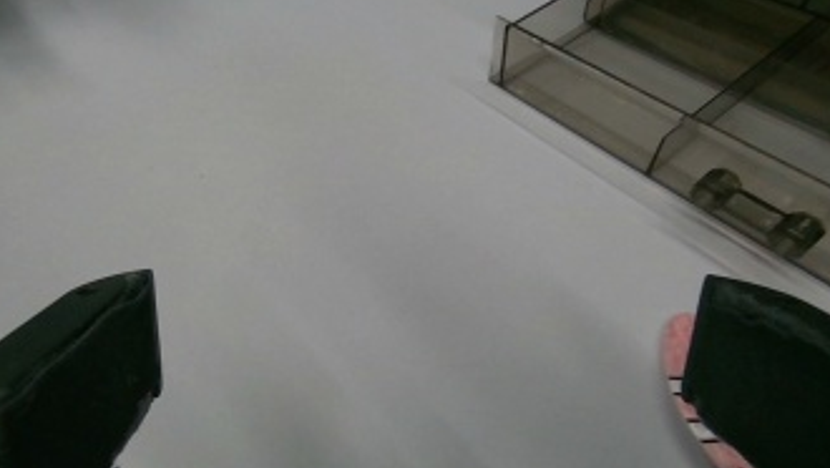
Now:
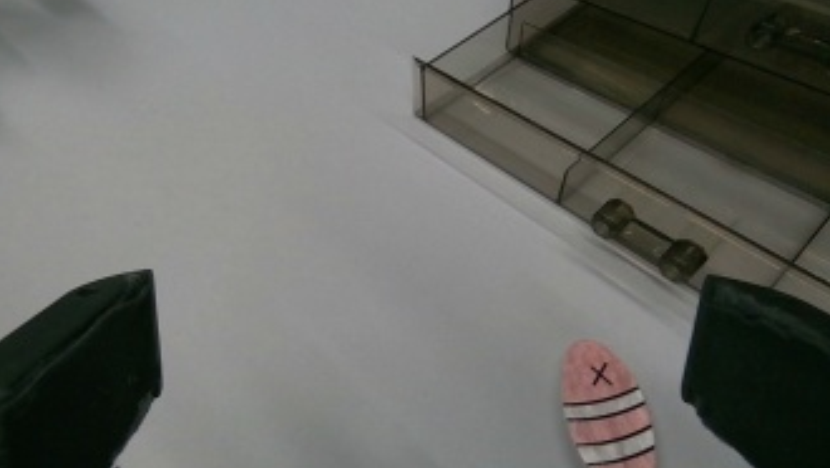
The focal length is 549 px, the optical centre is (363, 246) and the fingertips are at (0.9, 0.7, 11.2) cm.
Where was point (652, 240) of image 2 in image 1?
[761, 212]
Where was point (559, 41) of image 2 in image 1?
[645, 10]
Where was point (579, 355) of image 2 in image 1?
[681, 328]
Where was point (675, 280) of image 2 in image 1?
[784, 256]
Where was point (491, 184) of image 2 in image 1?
[574, 154]
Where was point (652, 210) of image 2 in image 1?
[762, 178]
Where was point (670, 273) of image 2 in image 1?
[782, 246]
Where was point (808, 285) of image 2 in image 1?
out of view
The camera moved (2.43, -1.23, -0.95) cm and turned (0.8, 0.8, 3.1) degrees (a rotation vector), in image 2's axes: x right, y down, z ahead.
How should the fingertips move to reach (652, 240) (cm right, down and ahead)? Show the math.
In image 1: (761, 212)
Lens distortion: small
Corrected for the turn = (761, 212) rotated by (-0.8, -0.8, -3.1) degrees = (747, 199)
Disparity in x = 747 − 652 = 95 px
Pixels from centre = 747 − 363 = 384 px
Depth = (focal length × move right − pixels from centre × move ahead) / disparity = (549 × 2.43 − 384 × (-0.95)) / 95 = (1334.07 − (-364.8)) / 95 = 1698.87 / 95 = 17.9 cm
Right of the camera = (x − centre x) × depth / focal length = (652 − 363) × 17.9 / 549 = 9.4 cm
Down from the camera = (y − centre y) × depth / focal length = (240 − 246) × 17.9 / 549 = -0.2 cm
From the fingertips = (right, down, depth) − fingertips = (9.4, -0.2, 17.9) − (0.9, 0.7, 11.2) = (8.5, -0.9, 6.7) cm
Between the fingers? no
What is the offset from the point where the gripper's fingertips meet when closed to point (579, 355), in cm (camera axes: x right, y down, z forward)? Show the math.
In image 1: (681, 328)
Lens distortion: small
Corrected for the turn = (681, 328) rotated by (-0.8, -0.8, -3.1) degrees = (676, 318)
Disparity in x = 676 − 579 = 97 px
Pixels from centre = 676 − 363 = 313 px
Depth = (focal length × move right − pixels from centre × move ahead) / disparity = (549 × 2.43 − 313 × (-0.95)) / 97 = (1334.07 − (-297.35)) / 97 = 1631.42 / 97 = 16.8 cm
Right of the camera = (x − centre x) × depth / focal length = (579 − 363) × 16.8 / 549 = 6.6 cm
Down from the camera = (y − centre y) × depth / focal length = (355 − 246) × 16.8 / 549 = 3.3 cm
From the fingertips = (right, down, depth) − fingertips = (6.6, 3.3, 16.8) − (0.9, 0.7, 11.2) = (5.7, 2.6, 5.6) cm
Between the fingers? no
